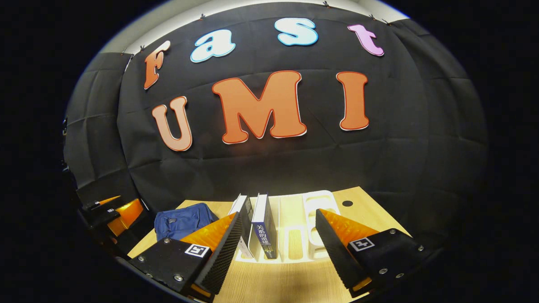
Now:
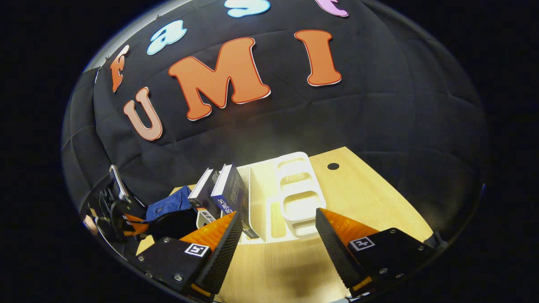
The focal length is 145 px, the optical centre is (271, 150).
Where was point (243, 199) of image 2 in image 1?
[270, 227]
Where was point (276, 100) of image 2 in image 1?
[309, 139]
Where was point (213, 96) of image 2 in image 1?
[253, 125]
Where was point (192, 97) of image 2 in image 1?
[231, 120]
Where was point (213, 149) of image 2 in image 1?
[239, 175]
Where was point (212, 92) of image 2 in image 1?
[252, 121]
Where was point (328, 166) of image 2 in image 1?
[343, 203]
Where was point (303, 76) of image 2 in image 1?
[336, 120]
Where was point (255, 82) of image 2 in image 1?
[295, 120]
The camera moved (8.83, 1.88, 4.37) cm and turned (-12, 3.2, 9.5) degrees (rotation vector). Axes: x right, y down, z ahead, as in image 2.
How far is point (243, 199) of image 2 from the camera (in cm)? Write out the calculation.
Same point in image 1: (270, 227)
Lens distortion: too large to triangulate
Depth ≈ 37.8 cm
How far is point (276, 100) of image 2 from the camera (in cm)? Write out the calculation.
Same point in image 1: (309, 139)
Lens distortion: too large to triangulate
Depth ≈ 52.3 cm
